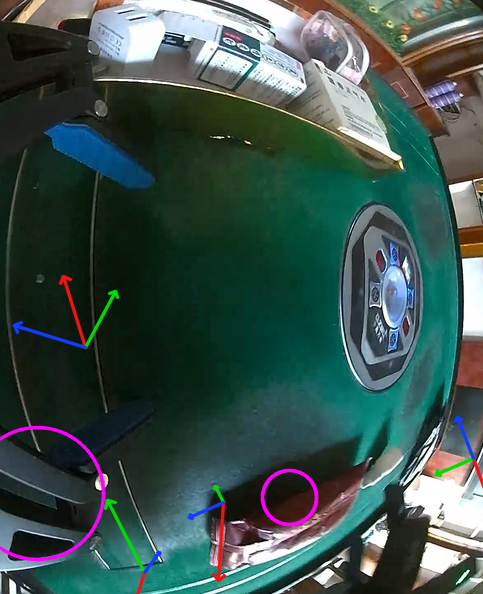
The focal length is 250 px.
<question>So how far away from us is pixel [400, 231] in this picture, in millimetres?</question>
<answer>244 millimetres</answer>
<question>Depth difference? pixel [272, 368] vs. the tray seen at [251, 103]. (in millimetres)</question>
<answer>55 millimetres</answer>
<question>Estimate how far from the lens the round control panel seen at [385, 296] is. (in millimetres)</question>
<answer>219 millimetres</answer>
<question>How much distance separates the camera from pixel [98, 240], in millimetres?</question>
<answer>102 millimetres</answer>
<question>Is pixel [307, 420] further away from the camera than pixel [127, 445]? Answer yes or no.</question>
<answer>Yes</answer>
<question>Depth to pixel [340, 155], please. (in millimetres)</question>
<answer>158 millimetres</answer>
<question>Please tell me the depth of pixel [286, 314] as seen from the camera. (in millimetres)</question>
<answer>156 millimetres</answer>
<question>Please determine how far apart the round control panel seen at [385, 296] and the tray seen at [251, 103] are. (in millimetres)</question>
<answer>205 millimetres</answer>
